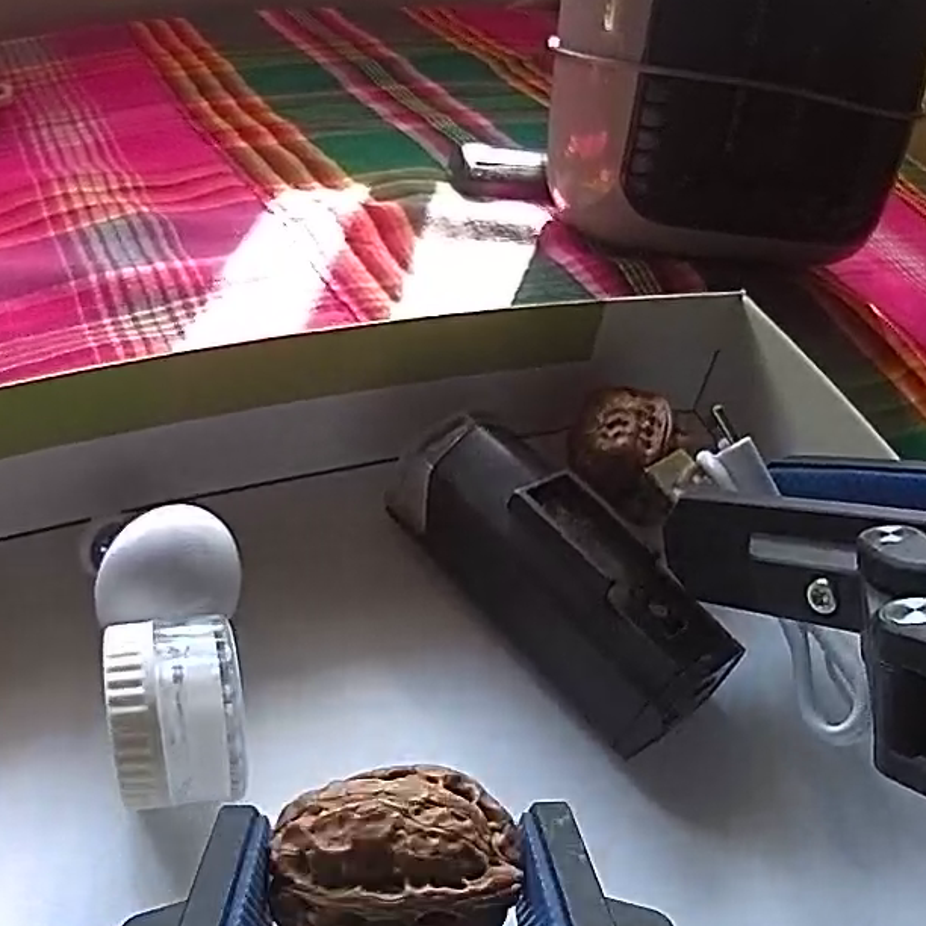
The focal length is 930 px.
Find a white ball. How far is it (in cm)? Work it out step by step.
Location: (176, 559)
Endpoints: (98, 569), (239, 557)
Size in pixels = √((239 - 98)² + (569 - 557)²) = 142 px
Actual size ≈ 2.2 cm
Distance from the camera = focal length · actual size / size in pixels = 930 · 2.2 / 142 = 14.4 cm
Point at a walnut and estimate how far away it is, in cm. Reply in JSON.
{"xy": [394, 866], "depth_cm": 10.6}
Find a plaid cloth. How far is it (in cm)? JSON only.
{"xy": [176, 183], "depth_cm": 26.2}
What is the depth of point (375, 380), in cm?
17.0
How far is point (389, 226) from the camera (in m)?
0.250
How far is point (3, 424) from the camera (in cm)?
14.6
